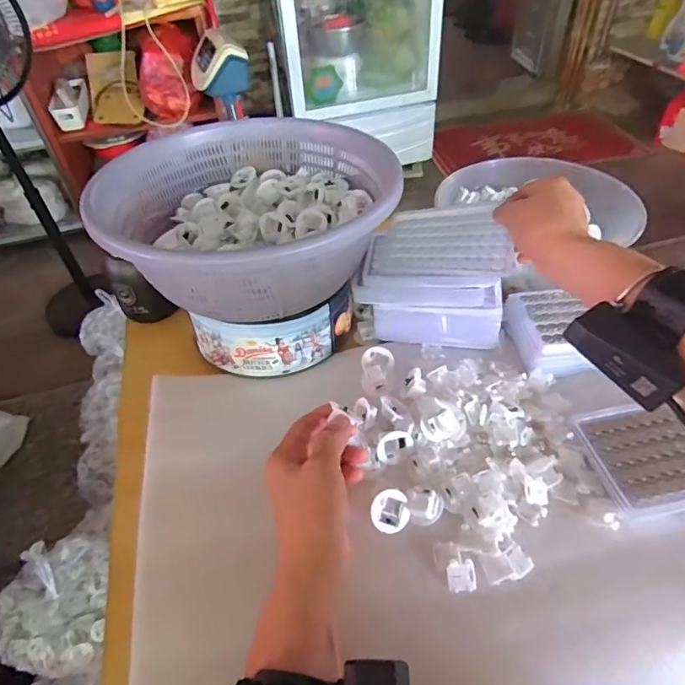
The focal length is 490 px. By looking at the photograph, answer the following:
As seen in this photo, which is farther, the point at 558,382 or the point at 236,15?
the point at 236,15

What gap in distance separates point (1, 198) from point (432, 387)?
2.105 metres

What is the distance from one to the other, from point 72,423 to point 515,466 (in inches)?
48.97

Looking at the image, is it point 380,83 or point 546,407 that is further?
point 380,83

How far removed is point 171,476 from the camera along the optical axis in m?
0.417

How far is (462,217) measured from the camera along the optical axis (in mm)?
509

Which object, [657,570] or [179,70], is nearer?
[657,570]

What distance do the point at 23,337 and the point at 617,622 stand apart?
1654mm

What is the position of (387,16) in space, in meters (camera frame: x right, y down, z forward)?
(0.178, -1.288, 1.914)

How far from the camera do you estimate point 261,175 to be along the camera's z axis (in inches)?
22.50

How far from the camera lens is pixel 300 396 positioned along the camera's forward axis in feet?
1.713

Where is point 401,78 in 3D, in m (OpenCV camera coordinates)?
(0.252, -1.120, 2.056)

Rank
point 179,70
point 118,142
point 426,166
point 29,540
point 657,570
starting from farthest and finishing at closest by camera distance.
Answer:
1. point 426,166
2. point 118,142
3. point 179,70
4. point 29,540
5. point 657,570

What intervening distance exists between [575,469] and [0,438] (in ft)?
4.639

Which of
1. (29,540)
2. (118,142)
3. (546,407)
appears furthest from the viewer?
(118,142)

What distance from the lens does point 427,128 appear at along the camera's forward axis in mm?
2103

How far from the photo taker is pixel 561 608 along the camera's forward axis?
0.347 metres

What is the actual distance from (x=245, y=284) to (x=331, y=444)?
6.72 inches

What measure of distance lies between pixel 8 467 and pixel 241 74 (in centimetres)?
126.7

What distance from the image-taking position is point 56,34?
1.469 metres

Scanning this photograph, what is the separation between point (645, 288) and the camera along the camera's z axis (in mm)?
320

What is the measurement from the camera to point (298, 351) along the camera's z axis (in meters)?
0.497

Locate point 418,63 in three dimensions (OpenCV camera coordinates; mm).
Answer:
(303, -1118, 1946)
